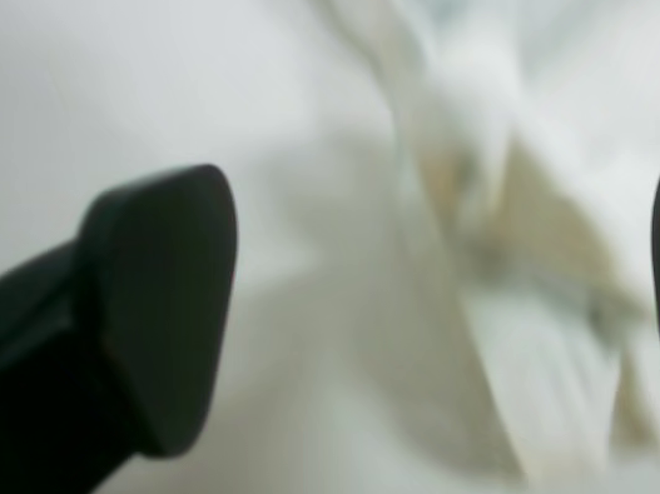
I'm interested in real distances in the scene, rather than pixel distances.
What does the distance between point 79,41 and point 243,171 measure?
7.9cm

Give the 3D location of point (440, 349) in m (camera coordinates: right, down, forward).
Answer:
(0.035, 0.033, 0.213)

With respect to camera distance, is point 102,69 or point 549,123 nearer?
point 549,123

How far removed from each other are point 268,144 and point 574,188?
10.1cm

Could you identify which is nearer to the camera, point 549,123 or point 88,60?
point 549,123

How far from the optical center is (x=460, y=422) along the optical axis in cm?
21.2

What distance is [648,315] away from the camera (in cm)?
18.1

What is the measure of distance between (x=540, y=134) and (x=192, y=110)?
4.70 inches

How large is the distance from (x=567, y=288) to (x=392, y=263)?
0.184ft

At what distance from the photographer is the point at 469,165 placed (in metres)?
0.198

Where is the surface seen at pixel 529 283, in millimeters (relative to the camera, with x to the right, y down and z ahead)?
(59, 11, 196)

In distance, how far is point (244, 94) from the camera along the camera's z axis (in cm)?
23.3

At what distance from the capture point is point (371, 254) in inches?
8.66

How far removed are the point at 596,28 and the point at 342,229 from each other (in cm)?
9.9

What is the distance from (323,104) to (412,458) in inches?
4.65

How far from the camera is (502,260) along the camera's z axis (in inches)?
7.83

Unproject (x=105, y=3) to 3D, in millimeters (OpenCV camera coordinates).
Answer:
(-75, -84, 253)

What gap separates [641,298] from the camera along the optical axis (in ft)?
0.594

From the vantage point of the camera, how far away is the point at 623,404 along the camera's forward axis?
0.188 meters

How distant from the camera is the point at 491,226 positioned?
198 millimetres
